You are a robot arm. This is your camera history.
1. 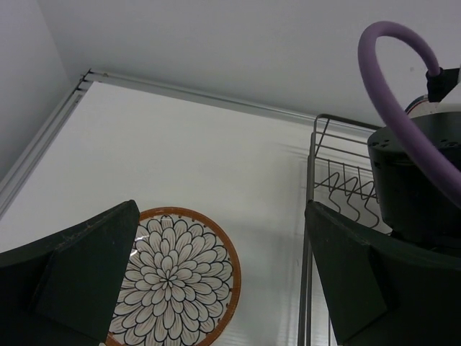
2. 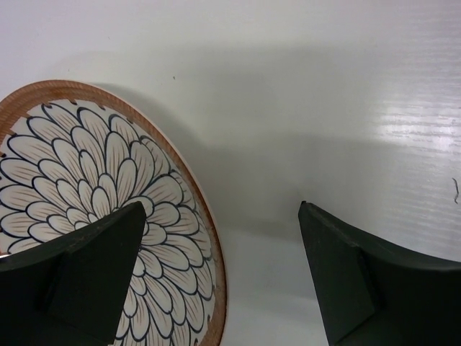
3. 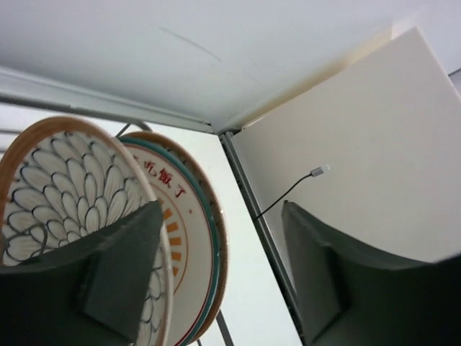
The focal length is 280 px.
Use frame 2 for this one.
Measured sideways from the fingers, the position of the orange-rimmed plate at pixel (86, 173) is four inches left.
